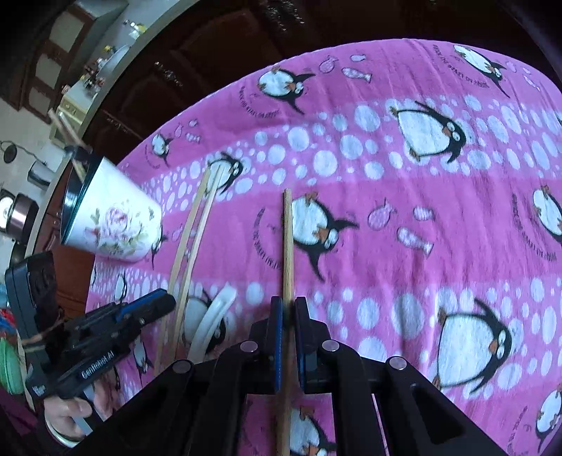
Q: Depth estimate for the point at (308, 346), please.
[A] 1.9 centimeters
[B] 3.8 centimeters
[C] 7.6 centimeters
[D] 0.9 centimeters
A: [C]
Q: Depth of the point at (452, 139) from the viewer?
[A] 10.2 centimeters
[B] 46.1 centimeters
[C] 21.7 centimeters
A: [A]
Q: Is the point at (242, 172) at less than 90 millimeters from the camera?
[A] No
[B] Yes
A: [A]
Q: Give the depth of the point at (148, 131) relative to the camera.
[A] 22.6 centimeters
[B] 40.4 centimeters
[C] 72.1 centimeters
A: [C]
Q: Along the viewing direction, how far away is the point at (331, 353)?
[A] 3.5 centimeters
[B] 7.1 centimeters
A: [B]
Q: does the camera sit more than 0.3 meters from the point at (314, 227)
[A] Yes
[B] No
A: [B]
